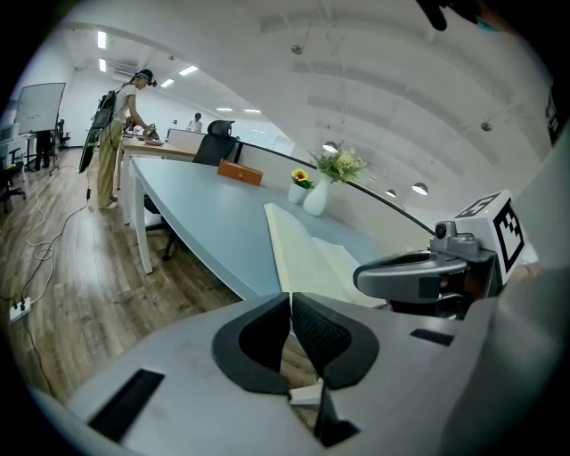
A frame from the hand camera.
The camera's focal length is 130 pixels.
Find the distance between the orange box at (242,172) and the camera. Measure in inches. 26.9
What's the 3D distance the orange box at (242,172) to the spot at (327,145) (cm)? 412.7
